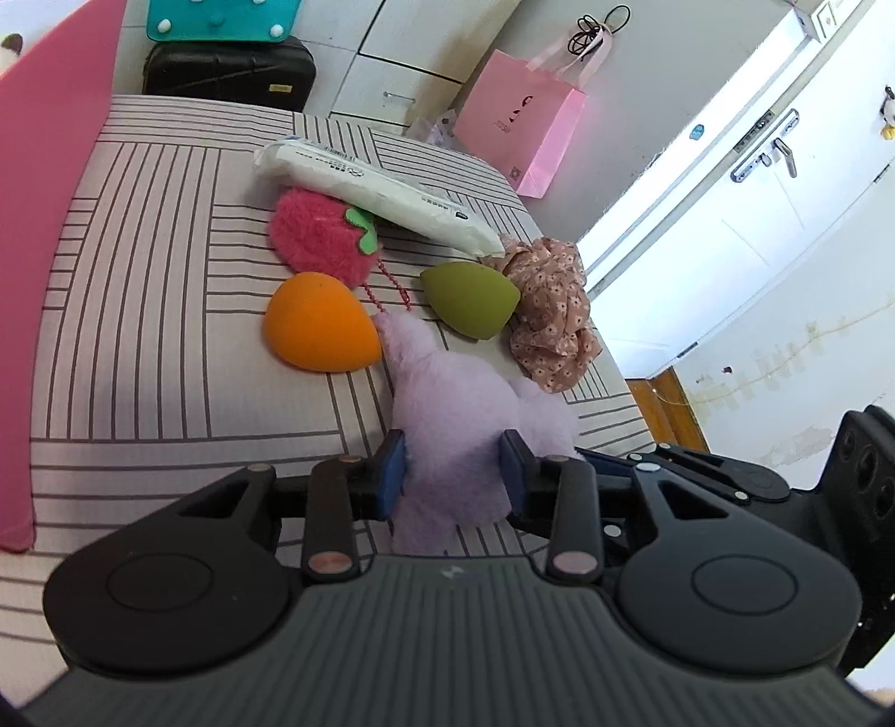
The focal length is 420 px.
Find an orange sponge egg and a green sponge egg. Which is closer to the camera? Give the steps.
Orange sponge egg: at (318, 326), depth ~ 15.2 cm
Green sponge egg: at (470, 296), depth ~ 21.1 cm
Comparison: 15.2 < 21.1
Closer to the camera: orange sponge egg
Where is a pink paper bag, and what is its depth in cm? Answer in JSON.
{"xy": [520, 114], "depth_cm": 76.6}
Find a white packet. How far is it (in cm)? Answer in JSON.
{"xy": [293, 160], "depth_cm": 17.0}
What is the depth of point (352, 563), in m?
0.060
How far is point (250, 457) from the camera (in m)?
0.138
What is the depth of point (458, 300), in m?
0.212
